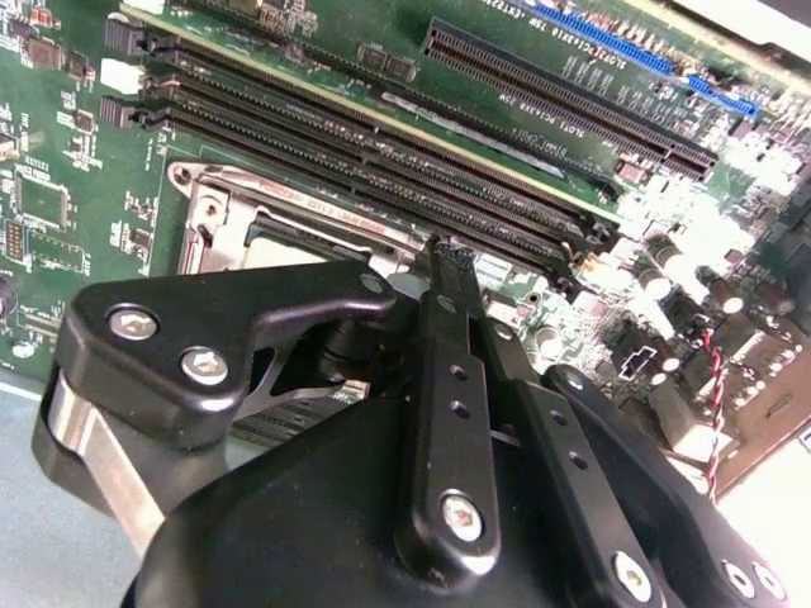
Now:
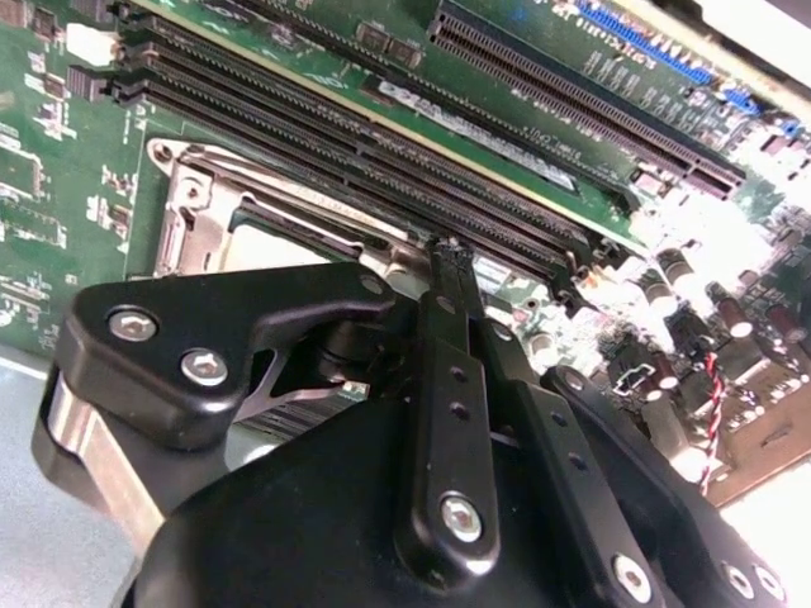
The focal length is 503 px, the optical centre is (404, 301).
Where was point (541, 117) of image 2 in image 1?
[528, 118]
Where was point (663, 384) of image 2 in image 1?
[666, 366]
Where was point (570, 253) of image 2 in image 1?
[566, 244]
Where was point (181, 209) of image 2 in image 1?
[200, 227]
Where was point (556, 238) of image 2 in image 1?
[551, 231]
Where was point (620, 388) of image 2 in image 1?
[625, 373]
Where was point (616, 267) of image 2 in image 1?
[609, 250]
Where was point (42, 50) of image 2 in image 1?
[73, 89]
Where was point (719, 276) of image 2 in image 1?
[706, 259]
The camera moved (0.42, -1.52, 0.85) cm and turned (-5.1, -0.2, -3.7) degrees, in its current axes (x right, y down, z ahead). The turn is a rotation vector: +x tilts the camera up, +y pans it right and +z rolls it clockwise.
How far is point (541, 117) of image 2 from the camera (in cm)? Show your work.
Same point in image 1: (528, 118)
Lens distortion: small
Without the rotation = (528, 118) rotated by (5.1, 0.2, 3.7) degrees = (548, 74)
Shift in y = 74 - 117 = -43 px
Pixels from centre = 74 - 301 = -227 px
Depth = (focal length * move down - pixels from centre * move ahead) / shift = (503 * (-1.52) - (-227) * 0.85) / (-43) = (-764.56 - (-192.95)) / (-43) = -571.61 / (-43) = 13.3 cm
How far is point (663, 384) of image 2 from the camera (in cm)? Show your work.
Same point in image 1: (666, 366)
Lens distortion: small
Without the rotation = (666, 366) rotated by (5.1, 0.2, 3.7) degrees = (663, 338)
Shift in y = 338 - 384 = -46 px
Pixels from centre = 338 - 301 = 37 px
Depth = (focal length * move down - pixels from centre * move ahead) / shift = (503 * (-1.52) - 37 * 0.85) / (-46) = (-764.56 - 31.45) / (-46) = -796.01 / (-46) = 17.3 cm
